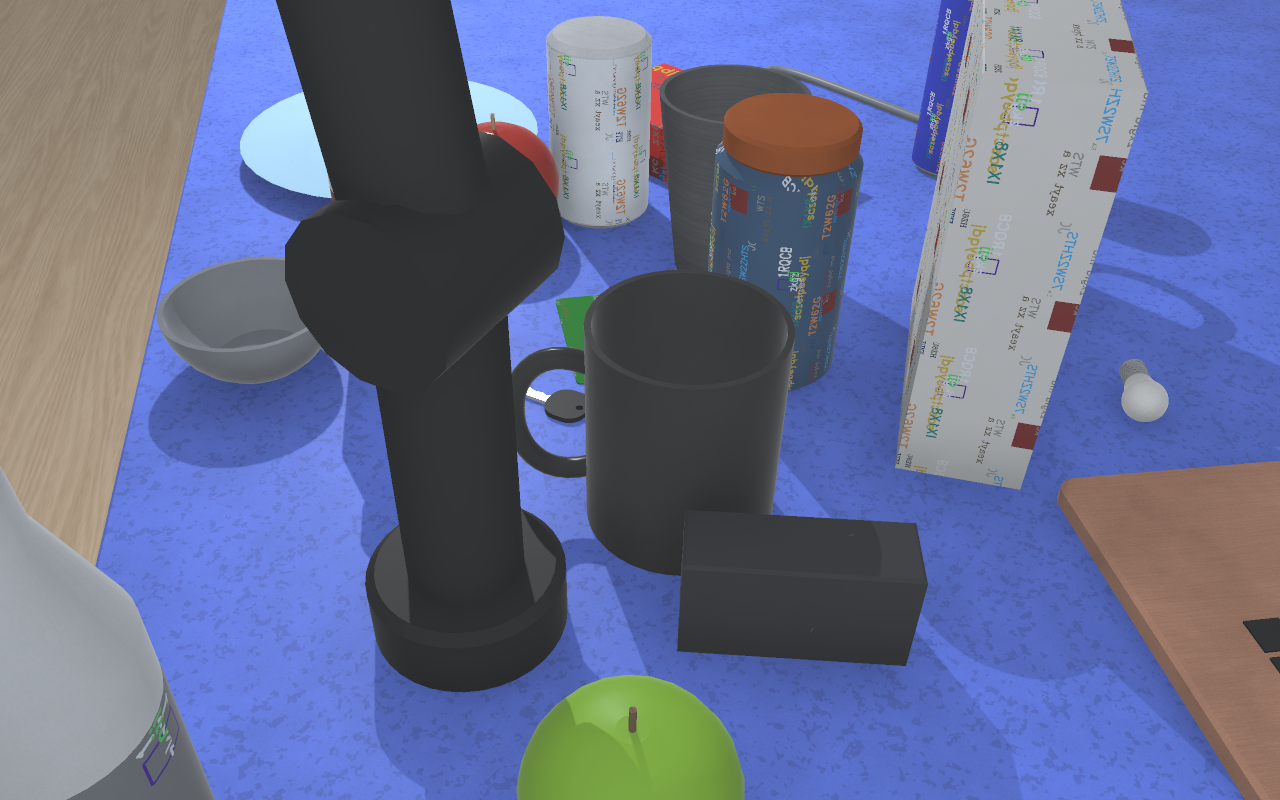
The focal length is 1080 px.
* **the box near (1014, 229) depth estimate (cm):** 45.0
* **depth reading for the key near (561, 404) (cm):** 57.2
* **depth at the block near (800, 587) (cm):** 41.9
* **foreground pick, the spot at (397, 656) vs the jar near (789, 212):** spot at (397, 656)
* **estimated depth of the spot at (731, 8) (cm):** 107.5
